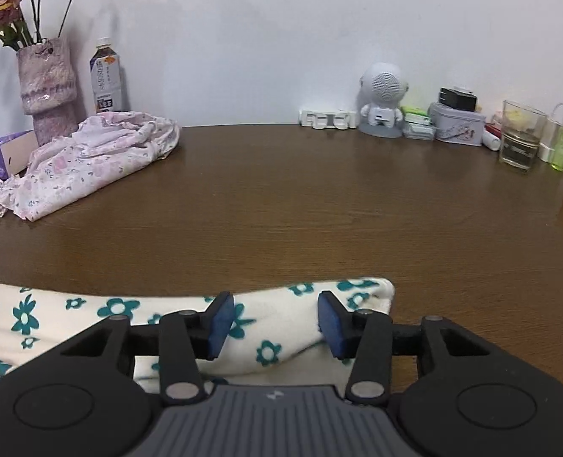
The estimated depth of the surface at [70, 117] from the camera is 537mm.
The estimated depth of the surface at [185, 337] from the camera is 80mm.
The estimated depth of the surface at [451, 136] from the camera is 500mm.
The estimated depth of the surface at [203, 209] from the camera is 308mm.
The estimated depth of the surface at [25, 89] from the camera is 432mm.
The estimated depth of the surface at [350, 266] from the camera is 234mm.
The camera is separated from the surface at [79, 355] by 64mm.
